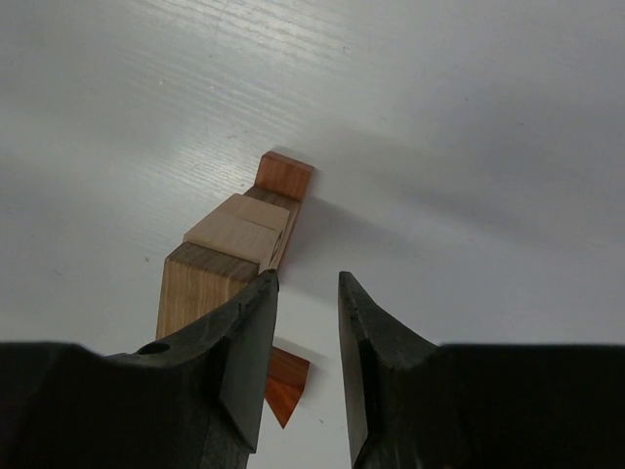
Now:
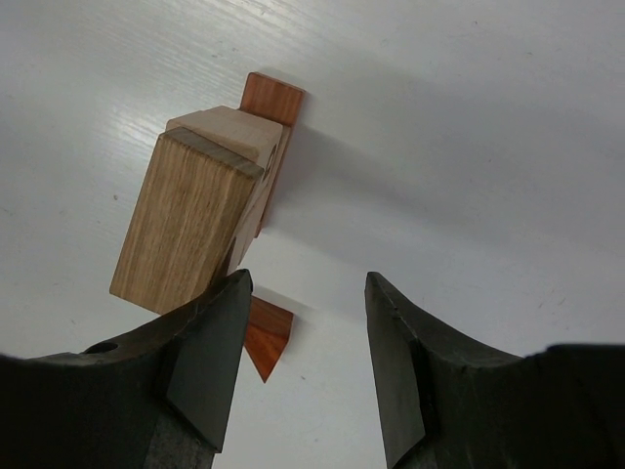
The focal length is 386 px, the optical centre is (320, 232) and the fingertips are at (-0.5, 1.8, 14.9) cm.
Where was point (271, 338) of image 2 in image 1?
[287, 388]
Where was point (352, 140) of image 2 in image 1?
[357, 208]
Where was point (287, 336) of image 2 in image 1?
[303, 384]
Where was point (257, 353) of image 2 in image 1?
[275, 401]
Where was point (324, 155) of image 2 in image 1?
[331, 221]
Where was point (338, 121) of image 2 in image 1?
[344, 192]
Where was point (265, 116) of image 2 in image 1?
[276, 193]
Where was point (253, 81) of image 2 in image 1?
[265, 163]
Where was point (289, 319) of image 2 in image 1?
[305, 368]
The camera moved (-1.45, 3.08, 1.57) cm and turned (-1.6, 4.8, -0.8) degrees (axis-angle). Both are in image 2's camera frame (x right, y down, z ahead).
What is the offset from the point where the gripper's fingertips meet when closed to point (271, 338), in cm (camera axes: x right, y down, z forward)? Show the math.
Same point in image 1: (287, 388)
Lens distortion: small
Without the rotation = (287, 388) rotated by (1.6, -4.8, 0.8) degrees = (253, 377)
Parallax in y = 377 - 338 = 39 px
Pixels from centre = 377 - 232 = 145 px
Depth = (focal length * move down - pixels from centre * move ahead) / parallax = (386 * 3.08 - 145 * 1.57) / 39 = (1188.88 - 227.65) / 39 = 961.23 / 39 = 24.6 cm
Right of the camera = (x - centre x) * depth / focal length = (271 - 320) * 24.6 / 386 = -3.1 cm
Down from the camera = (y - centre y) * depth / focal length = (338 - 232) * 24.6 / 386 = 6.8 cm
Offset = (right, down, depth) - fingertips = (-3.1, 6.8, 24.6) - (-0.5, 1.8, 14.9) = (-2.6, 5.0, 9.7) cm
Is that point where the fingertips would close? no
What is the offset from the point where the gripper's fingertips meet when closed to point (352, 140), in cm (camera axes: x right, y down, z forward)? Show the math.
Same point in image 1: (357, 208)
Lens distortion: small
Without the rotation = (357, 208) rotated by (1.6, -4.8, 0.8) degrees = (325, 198)
Parallax in y = 198 - 140 = 58 px
Pixels from centre = 198 - 232 = -34 px
Depth = (focal length * move down - pixels from centre * move ahead) / parallax = (386 * 3.08 - (-34) * 1.57) / 58 = (1188.88 - (-53.38)) / 58 = 1242.26 / 58 = 21.4 cm
Right of the camera = (x - centre x) * depth / focal length = (352 - 320) * 21.4 / 386 = 1.8 cm
Down from the camera = (y - centre y) * depth / focal length = (140 - 232) * 21.4 / 386 = -5.1 cm
Offset = (right, down, depth) - fingertips = (1.8, -5.1, 21.4) - (-0.5, 1.8, 14.9) = (2.3, -6.9, 6.5) cm
Is that point where the fingertips would close? no
